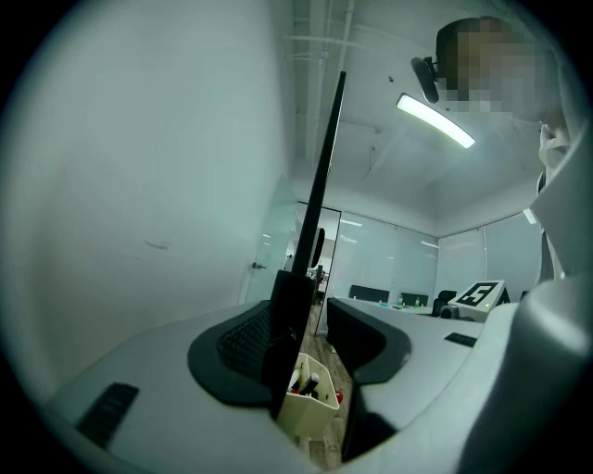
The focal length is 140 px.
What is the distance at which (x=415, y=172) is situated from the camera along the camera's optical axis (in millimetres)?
2266

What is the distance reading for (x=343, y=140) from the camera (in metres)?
2.202

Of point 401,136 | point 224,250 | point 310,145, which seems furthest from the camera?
point 310,145

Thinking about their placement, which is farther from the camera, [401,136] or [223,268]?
[401,136]

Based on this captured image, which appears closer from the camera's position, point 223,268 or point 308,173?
point 223,268

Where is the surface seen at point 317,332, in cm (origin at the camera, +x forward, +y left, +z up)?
(209.9, -33.6, -169.7)

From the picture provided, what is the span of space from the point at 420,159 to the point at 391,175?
70.8 centimetres

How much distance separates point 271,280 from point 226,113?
2086mm

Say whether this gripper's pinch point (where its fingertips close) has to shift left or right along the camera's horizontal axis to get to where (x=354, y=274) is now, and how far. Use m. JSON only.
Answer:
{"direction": "right", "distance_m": 0.944}

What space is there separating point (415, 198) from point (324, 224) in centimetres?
210.5

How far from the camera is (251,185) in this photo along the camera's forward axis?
1272 millimetres

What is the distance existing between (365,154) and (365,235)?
1584 mm

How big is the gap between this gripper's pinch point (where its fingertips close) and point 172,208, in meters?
0.767

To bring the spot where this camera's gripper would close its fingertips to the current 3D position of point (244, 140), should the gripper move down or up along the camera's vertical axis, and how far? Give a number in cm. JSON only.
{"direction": "up", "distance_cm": 80.7}

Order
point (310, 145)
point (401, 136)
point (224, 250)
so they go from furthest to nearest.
point (310, 145) → point (401, 136) → point (224, 250)

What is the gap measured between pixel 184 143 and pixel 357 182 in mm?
2808

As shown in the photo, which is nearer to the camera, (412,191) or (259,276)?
(259,276)

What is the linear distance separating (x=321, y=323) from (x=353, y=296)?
0.707 meters

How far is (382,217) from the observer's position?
2.405 meters

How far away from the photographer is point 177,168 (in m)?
0.500

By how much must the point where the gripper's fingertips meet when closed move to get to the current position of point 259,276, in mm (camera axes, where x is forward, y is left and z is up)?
(1698, 518, -516)

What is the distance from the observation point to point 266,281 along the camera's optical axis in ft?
6.468

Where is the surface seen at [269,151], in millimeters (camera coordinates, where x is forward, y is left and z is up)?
(1440, 325, 946)

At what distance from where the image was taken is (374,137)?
1941 mm

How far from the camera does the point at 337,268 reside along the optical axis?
88.90 inches

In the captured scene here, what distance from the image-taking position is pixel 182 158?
51.3 centimetres

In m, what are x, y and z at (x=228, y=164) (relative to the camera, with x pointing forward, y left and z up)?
(0.872, 0.491, 0.497)
